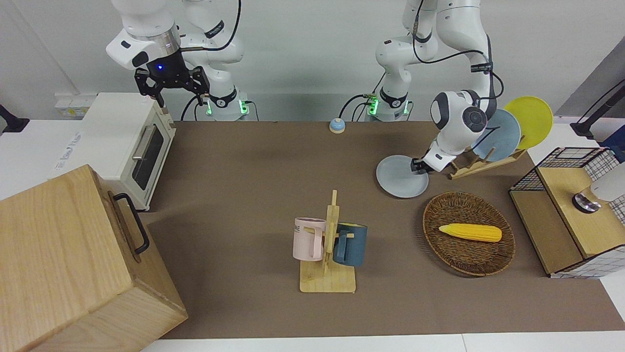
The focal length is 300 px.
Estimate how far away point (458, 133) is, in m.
0.81
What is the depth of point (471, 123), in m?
0.78
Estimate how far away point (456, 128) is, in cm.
80.9
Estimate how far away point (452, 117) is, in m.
0.82
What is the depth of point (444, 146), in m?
0.88
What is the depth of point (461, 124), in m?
0.80
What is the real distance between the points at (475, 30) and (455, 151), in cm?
32.8
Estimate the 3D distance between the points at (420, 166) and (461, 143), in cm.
24.8
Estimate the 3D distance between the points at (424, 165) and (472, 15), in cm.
45.7
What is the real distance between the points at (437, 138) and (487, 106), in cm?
15.4
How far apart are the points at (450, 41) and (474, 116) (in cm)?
22.6
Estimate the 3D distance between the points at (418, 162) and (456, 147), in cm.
17.7
